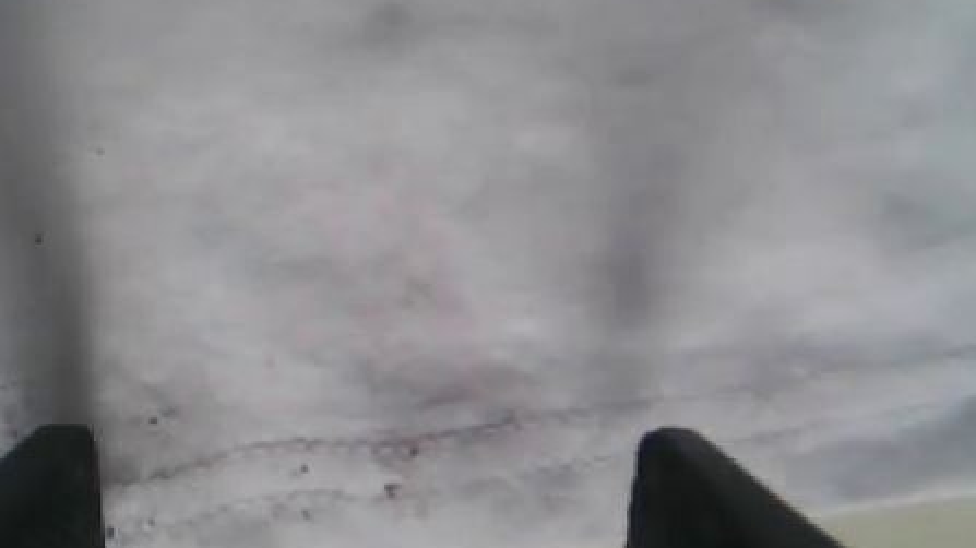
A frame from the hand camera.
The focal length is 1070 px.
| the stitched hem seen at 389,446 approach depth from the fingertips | 2.0 centimetres. |
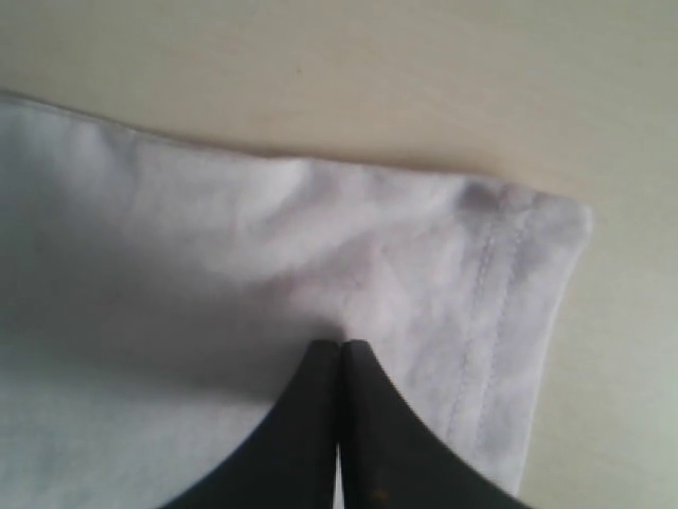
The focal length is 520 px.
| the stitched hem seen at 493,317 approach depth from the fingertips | 1.1 centimetres. |
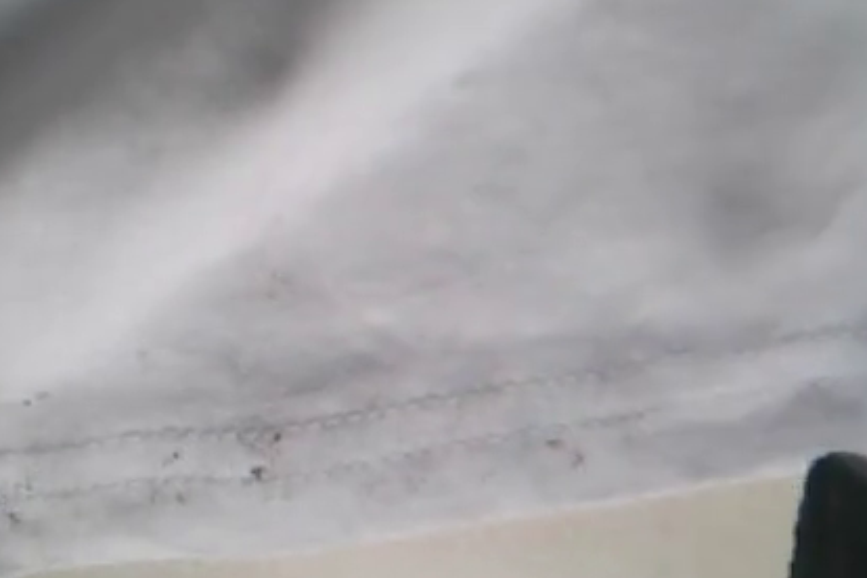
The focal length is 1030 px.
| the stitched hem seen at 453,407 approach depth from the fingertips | 3.0 centimetres. |
